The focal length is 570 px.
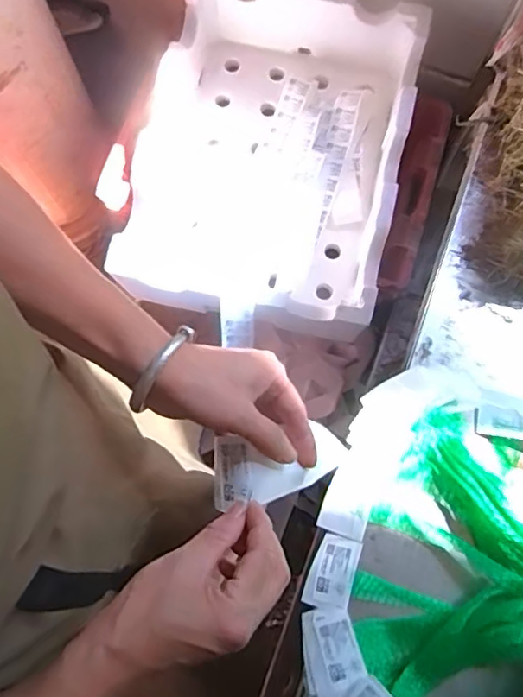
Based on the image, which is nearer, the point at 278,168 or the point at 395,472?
the point at 395,472

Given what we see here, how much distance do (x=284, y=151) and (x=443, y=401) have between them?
78.0cm

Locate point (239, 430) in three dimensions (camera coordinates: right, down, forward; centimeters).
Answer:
(-1.3, 5.1, 35.4)

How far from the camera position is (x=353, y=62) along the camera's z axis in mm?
1123

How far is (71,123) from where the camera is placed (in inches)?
47.13

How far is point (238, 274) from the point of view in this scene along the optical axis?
107.4 cm

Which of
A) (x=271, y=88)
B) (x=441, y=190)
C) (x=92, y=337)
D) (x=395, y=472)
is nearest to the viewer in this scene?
(x=92, y=337)

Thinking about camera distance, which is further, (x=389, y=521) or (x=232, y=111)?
(x=232, y=111)

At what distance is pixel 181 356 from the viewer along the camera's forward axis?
1.172 feet

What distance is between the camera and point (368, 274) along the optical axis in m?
0.91

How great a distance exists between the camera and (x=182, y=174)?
1127 mm

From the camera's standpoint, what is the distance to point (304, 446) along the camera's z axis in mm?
403

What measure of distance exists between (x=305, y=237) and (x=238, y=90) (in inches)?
13.78

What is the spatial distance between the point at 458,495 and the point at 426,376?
0.339 ft

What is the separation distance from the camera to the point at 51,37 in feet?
3.48

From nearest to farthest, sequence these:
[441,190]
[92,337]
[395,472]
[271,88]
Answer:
[92,337], [395,472], [441,190], [271,88]

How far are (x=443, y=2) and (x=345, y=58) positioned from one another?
0.654ft

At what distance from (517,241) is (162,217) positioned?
2.485ft

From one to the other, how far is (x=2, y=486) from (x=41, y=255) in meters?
0.15

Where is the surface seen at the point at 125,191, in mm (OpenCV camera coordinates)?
(-271, -315, 1134)

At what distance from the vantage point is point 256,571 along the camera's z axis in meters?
0.33

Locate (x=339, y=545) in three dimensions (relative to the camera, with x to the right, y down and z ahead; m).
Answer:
(0.065, 0.165, 0.474)

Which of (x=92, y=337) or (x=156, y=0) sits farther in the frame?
(x=156, y=0)
